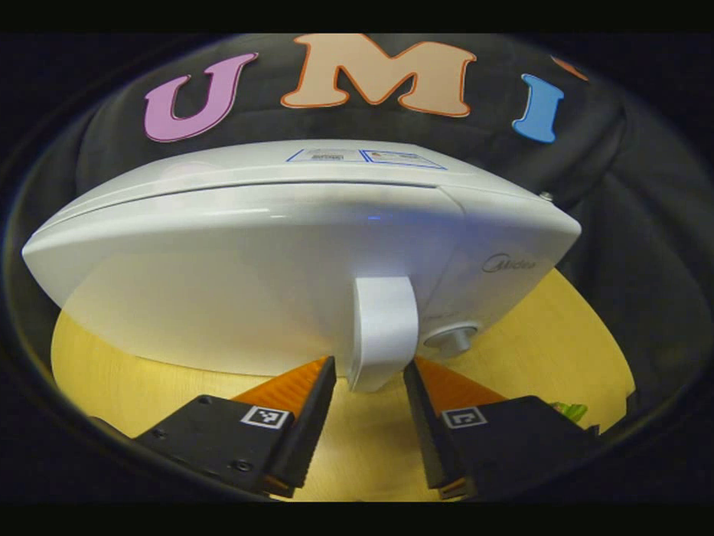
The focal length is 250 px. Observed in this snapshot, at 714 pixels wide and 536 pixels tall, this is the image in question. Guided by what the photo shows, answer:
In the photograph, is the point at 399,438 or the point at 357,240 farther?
the point at 399,438

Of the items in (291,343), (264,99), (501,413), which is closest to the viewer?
(501,413)

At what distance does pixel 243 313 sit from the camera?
11.8cm

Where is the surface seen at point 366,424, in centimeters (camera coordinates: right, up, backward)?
(0.8, -17.5, -19.5)

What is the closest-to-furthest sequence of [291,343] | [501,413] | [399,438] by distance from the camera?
[501,413] → [291,343] → [399,438]

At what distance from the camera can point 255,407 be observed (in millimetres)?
74

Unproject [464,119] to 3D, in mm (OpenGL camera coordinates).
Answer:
(207, 334, -361)

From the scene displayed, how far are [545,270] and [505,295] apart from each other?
0.094 feet

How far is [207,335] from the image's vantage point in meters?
0.136

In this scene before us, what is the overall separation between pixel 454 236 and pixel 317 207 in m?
0.049

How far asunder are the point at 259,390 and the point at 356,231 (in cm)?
9.4

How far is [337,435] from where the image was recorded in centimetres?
18.5

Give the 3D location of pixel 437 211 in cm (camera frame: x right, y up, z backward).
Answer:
(2.7, 2.1, -7.6)

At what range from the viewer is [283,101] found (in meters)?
0.338

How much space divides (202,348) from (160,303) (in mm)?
65

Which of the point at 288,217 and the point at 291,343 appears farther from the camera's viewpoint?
the point at 291,343

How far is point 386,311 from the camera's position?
8.9cm

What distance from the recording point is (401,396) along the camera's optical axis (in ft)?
0.726

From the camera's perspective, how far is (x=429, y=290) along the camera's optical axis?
106 mm

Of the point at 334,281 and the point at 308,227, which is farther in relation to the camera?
the point at 334,281

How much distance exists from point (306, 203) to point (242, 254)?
0.033m

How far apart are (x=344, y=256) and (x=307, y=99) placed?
0.442m

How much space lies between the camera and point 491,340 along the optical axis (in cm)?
28.4
